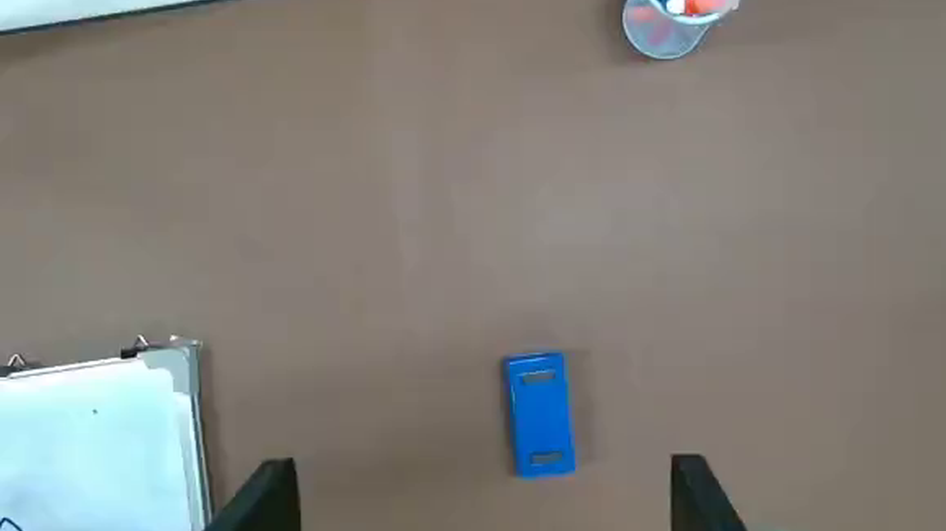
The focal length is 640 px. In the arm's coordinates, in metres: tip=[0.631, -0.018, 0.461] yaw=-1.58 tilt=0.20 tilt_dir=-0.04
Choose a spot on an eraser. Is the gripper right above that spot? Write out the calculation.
Eraser: pixel (538, 412)
Where the gripper would land: (515, 335)
Error right in the picture ≈ 0.020 m
Error up in the picture ≈ -0.067 m
Picture right, in the arm's axes = (cos(yaw), sin(yaw)) = (cos(-1.58), sin(-1.58)) = (-0.009, -1.000)
Picture up, in the arm's axes = (-sin(yaw), cos(yaw)) = (1.000, -0.009)
Move = error right × picture right + error up × picture up = 0.020 × (-0.009, -1.000) + (-0.067) × (1.000, -0.009) = (-0.067, -0.019) m
Goal = tip + move = (0.631, -0.018) + (-0.067, -0.019) = (0.564, -0.037) m
Distance to move = √((-0.067)² + (-0.019)²) = 0.070 m
Lined up (within 0.02 m)? 0.070 ≥ 0.02, so no
